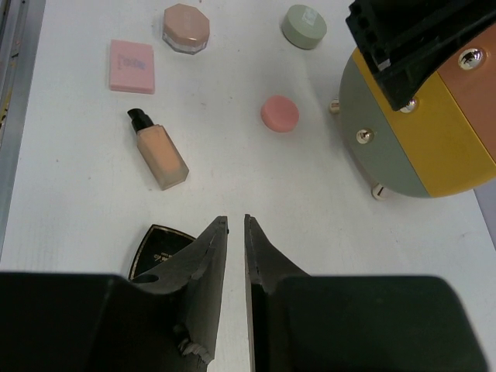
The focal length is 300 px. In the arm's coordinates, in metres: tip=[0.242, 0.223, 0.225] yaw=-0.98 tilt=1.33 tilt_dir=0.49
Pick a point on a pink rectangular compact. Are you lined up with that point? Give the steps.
Pink rectangular compact: at (132, 58)
Where the gripper would land if it went straight down: (172, 279)
Error right in the image ≈ -0.085 m
Error up in the image ≈ 0.273 m
Image right, in the arm's axes = (cos(yaw), sin(yaw)) = (cos(-0.98), sin(-0.98)) = (0.557, -0.830)
Image up, in the arm's axes = (-sin(yaw), cos(yaw)) = (0.830, 0.557)
Move = error right × image right + error up × image up = -0.085 × (0.557, -0.830) + 0.273 × (0.830, 0.557) = (0.179, 0.223) m
Goal = tip + move = (0.242, 0.223) + (0.179, 0.223) = (0.421, 0.446) m
Distance to move = √(0.179² + 0.223²) = 0.286 m
Lined up (within 0.02 m)? 0.286 ≥ 0.02, so no
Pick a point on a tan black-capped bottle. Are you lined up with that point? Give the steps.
Tan black-capped bottle: at (169, 170)
Where the gripper would land if it went straight down: (172, 279)
Error right in the image ≈ -0.021 m
Error up in the image ≈ 0.113 m
Image right, in the arm's axes = (cos(yaw), sin(yaw)) = (cos(-0.98), sin(-0.98)) = (0.557, -0.830)
Image up, in the arm's axes = (-sin(yaw), cos(yaw)) = (0.830, 0.557)
Move = error right × image right + error up × image up = -0.021 × (0.557, -0.830) + 0.113 × (0.830, 0.557) = (0.082, 0.080) m
Goal = tip + move = (0.242, 0.223) + (0.082, 0.080) = (0.324, 0.303) m
Distance to move = √(0.082² + 0.080²) = 0.115 m
Lined up (within 0.02 m)? 0.115 ≥ 0.02, so no
